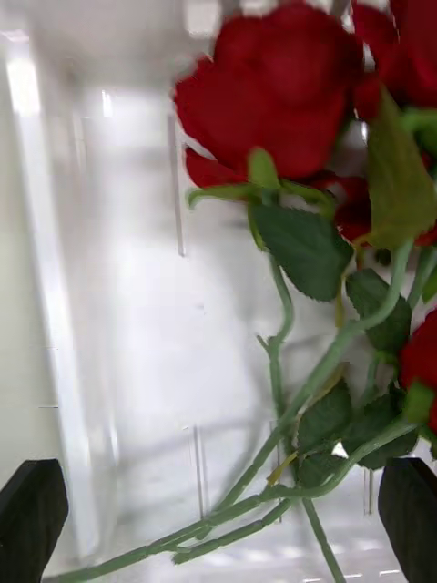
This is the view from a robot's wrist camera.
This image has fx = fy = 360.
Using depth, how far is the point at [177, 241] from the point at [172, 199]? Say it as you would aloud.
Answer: One inch.
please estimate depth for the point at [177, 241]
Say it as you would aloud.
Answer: Eight inches.
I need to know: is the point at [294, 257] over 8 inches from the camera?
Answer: No.
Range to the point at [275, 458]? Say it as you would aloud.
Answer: Nine inches.
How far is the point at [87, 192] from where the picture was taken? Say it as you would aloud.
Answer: Eight inches.
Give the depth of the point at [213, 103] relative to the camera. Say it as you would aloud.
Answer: Six inches.
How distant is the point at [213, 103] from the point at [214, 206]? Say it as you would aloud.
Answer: Two inches.
